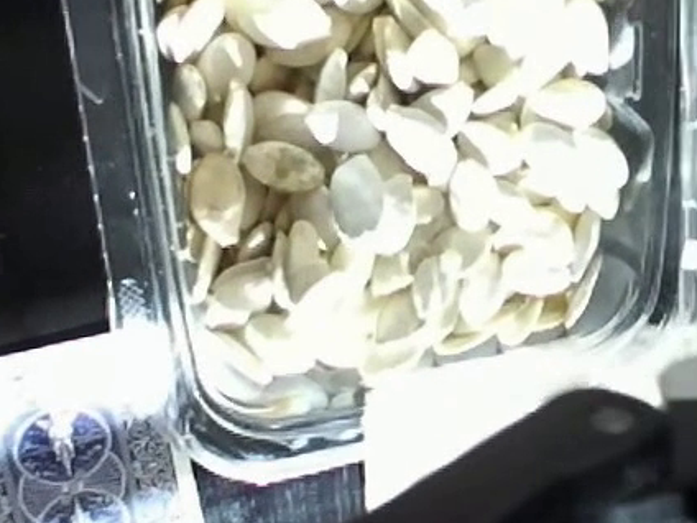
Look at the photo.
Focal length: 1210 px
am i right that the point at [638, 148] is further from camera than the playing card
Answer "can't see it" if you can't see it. No
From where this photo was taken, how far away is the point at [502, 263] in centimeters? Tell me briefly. About 31.6cm from the camera.
